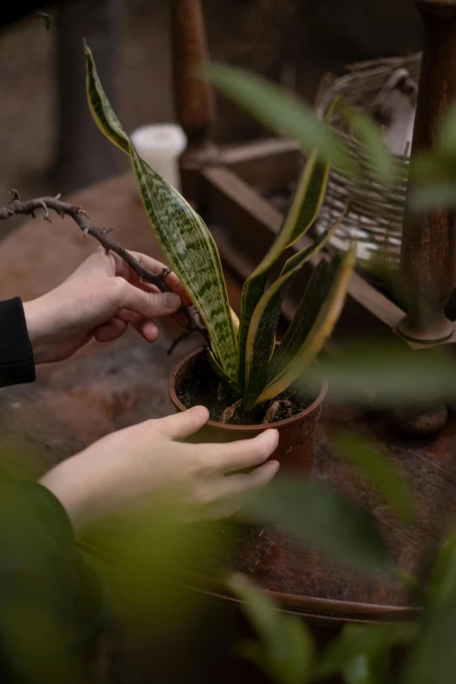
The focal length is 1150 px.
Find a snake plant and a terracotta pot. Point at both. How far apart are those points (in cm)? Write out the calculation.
Snake plant: pixel (259, 297), depth: about 83.2 cm
Terracotta pot: pixel (288, 427), depth: about 84.6 cm
Difference across the image: about 9.8 cm
Depth difference = 84.6 - 83.2 = 1.4 cm
Total distance = sqrt(difference across the image^2 + depth difference^2) = sqrt(9.8^2 + 1.4^2) = 9.9 cm
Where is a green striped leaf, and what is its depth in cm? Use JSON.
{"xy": [175, 234], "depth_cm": 86.9}
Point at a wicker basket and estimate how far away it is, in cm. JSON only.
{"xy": [369, 194], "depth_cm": 109.7}
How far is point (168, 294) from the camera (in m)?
0.956
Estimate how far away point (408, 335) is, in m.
0.964
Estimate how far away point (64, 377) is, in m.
1.115
